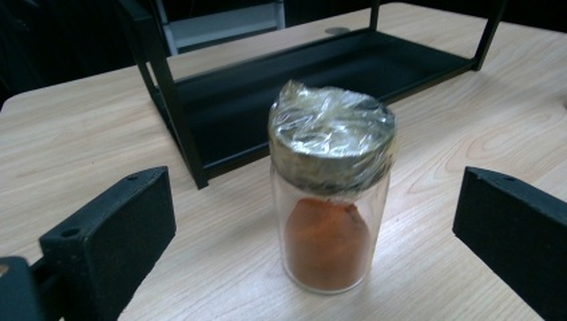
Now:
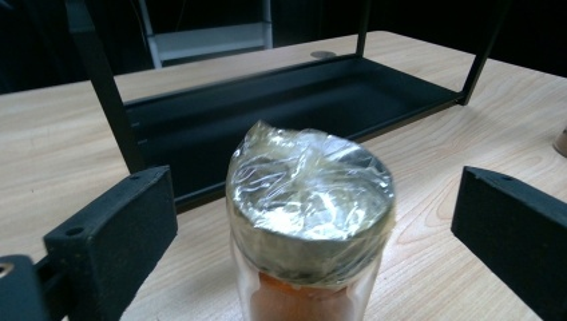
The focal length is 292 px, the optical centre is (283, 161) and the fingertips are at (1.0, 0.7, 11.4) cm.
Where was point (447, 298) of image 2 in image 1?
[450, 233]
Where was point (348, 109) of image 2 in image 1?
[363, 80]
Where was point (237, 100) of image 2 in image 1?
[259, 78]
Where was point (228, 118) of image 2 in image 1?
[253, 93]
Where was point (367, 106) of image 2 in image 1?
[380, 77]
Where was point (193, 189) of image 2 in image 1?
[228, 154]
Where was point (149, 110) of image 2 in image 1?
[183, 90]
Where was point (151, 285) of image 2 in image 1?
[201, 231]
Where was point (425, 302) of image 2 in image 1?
[432, 237]
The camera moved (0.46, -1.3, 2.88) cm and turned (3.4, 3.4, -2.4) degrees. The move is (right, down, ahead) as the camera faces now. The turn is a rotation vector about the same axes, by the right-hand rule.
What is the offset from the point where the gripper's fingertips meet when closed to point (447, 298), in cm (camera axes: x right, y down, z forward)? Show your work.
Same point in image 1: (450, 233)
Lens distortion: small
Corrected for the turn = (450, 233) rotated by (-3.4, -3.4, 2.4) degrees = (427, 256)
Parallax in y = 256 - 298 = -42 px
Pixels from centre = 256 - 161 = 95 px
Depth = (focal length × move down - pixels from centre × move ahead) / parallax = (292 × (-1.3) - 95 × 2.88) / (-42) = (-379.6 - 273.6) / (-42) = -653.2 / (-42) = 15.6 cm
Right of the camera ≈ 8.9 cm
Down from the camera ≈ 7.5 cm
Offset = (right, down, depth) - fingertips = (8.9, 7.5, 15.6) - (1.0, 0.7, 11.4) = (7.9, 6.8, 4.2) cm
Between the fingers? no
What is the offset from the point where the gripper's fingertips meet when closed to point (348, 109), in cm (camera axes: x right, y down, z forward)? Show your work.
Same point in image 1: (363, 80)
Lens distortion: small
Corrected for the turn = (363, 80) rotated by (-3.4, -3.4, 2.4) degrees = (347, 102)
Parallax in y = 102 - 109 = -7 px, too small to triangulate
Depth by eye ≈ 32.3 cm
Right of the camera = (x - centre x) × depth / focal length = (348 - 283) × 32.3 / 292 = 7.2 cm
Down from the camera = (y - centre y) × depth / focal length = (109 - 161) × 32.3 / 292 = -5.8 cm
Offset = (right, down, depth) - fingertips = (7.2, -5.8, 32.3) - (1.0, 0.7, 11.4) = (6.2, -6.5, 20.9) cm
Between the fingers? no
